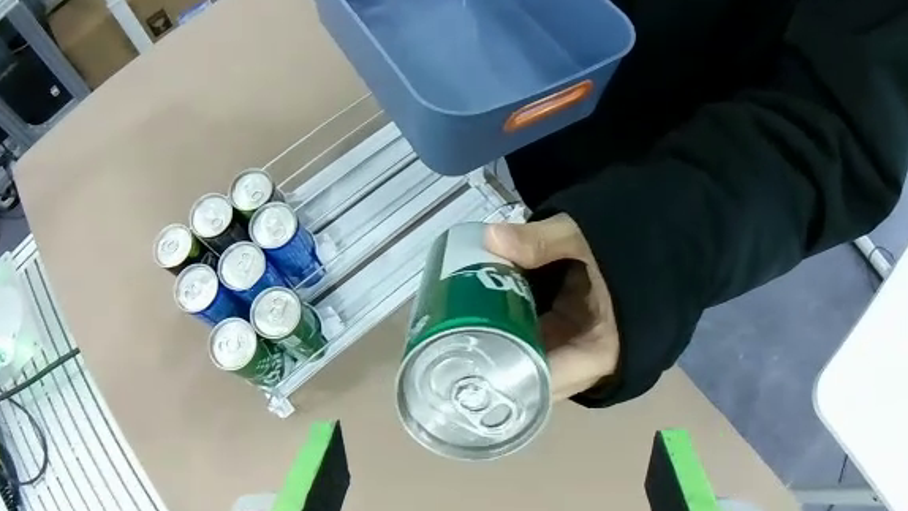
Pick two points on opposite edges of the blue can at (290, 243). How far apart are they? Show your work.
Physical size ≈ 4.6 cm
Edge pixels: (272, 260), (305, 230)
Apparent size = √((305 − 272)² + (260 − 230)²) = 45 px
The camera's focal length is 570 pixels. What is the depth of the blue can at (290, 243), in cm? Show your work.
Depth = focal length × physical size ÷ apparent size = 570 × 4.6 ÷ 45 = 58.3 cm
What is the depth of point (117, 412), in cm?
61.8
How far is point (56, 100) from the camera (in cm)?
150.1
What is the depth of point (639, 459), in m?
0.62
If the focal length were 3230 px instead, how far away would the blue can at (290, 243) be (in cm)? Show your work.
Depth = focal length × physical size ÷ apparent size = 3230 × 4.6 ÷ 45 = 330.2 cm
